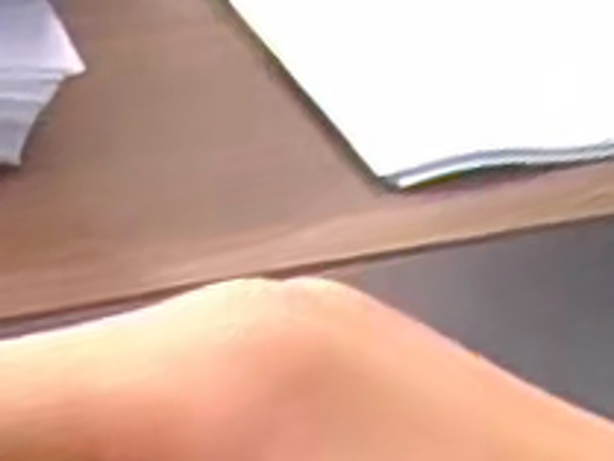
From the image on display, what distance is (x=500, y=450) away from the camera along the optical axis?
0.171 meters

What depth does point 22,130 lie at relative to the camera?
64.0 centimetres

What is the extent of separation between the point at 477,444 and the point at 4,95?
0.496m

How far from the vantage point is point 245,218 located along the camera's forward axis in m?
0.624

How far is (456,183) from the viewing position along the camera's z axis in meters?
0.661

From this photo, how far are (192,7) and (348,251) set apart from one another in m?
0.228

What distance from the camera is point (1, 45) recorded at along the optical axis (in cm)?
66.4

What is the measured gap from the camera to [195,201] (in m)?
0.633

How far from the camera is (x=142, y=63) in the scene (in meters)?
0.725

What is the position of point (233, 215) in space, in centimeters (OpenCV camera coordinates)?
(-2.8, -0.5, 62.6)

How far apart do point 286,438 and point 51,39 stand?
0.521m

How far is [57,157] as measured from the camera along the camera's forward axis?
0.652 meters

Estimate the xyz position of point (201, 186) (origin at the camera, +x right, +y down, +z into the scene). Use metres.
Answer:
(-0.041, -0.017, 0.641)

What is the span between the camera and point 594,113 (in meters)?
0.723

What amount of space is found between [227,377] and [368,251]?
44.4cm

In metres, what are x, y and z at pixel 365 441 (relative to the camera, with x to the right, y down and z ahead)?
(0.006, 0.022, 0.169)
